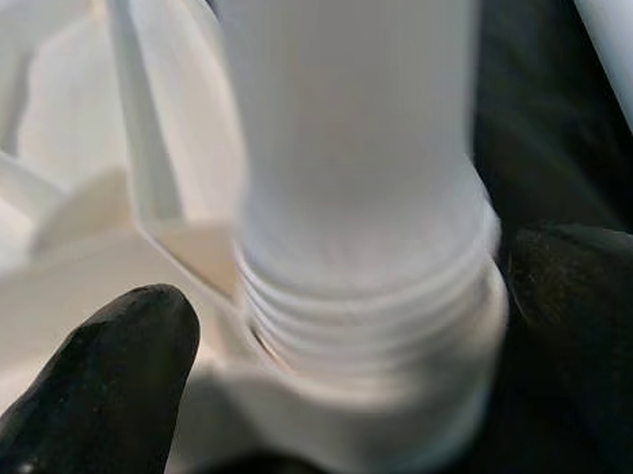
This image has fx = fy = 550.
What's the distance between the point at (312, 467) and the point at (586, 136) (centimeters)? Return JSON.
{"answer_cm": 19}
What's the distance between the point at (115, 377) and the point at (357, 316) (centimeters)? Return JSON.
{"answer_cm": 4}
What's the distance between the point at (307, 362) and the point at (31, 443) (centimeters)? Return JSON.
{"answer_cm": 5}
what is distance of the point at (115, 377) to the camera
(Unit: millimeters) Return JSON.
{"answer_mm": 71}
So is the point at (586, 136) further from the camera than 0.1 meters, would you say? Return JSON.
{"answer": true}
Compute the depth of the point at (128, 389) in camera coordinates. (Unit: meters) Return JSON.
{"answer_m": 0.07}
